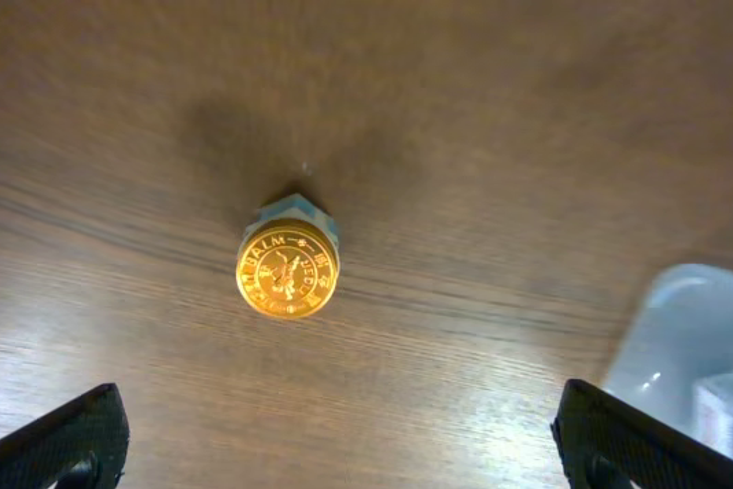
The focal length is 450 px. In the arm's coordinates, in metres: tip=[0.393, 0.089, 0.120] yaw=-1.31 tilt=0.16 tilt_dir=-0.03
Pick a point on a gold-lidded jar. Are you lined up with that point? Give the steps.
Gold-lidded jar: at (287, 253)
Where the gripper would land: (334, 270)
Offset right in the picture: about -0.018 m
Offset up in the picture: about 0.008 m
Picture right, in the arm's axes = (cos(yaw), sin(yaw)) = (cos(-1.31), sin(-1.31)) = (0.258, -0.966)
Picture up, in the arm's axes = (-sin(yaw), cos(yaw)) = (0.966, 0.258)
Move = offset right * picture right + offset up * picture up = -0.018 * (0.258, -0.966) + 0.008 * (0.966, 0.258) = (0.003, 0.019) m
New position = tip + move = (0.393, 0.089) + (0.003, 0.019) = (0.396, 0.108) m
Length of the move = sqrt(0.003^2 + 0.019^2) = 0.019 m
Lined up (within 0.02 m)? 0.019 < 0.02, so yes
